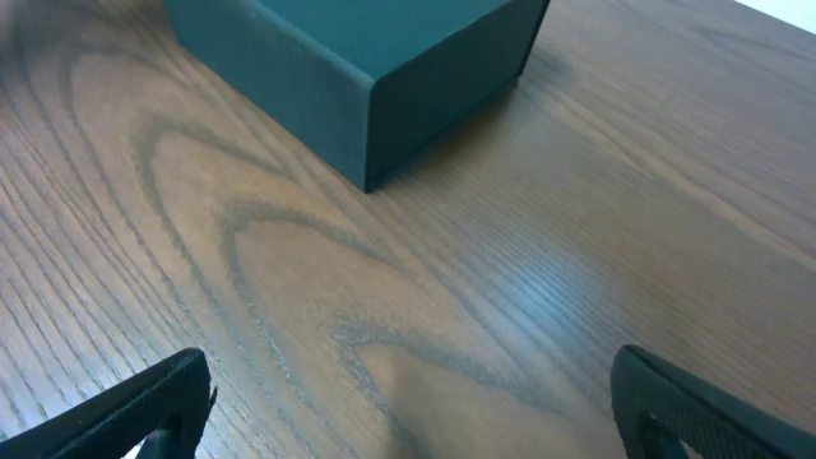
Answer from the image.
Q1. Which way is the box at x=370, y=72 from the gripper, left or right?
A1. Measured against the claw, the box at x=370, y=72 lies left.

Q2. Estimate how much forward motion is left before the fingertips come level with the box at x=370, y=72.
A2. The box at x=370, y=72 lies ahead of the gripper tips, along the gripper axis, by 0.131m.

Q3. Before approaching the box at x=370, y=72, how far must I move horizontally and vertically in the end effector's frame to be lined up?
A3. Aligning the claw with the box at x=370, y=72 in the gripper frame takes 0.016m left and 0.057m up.

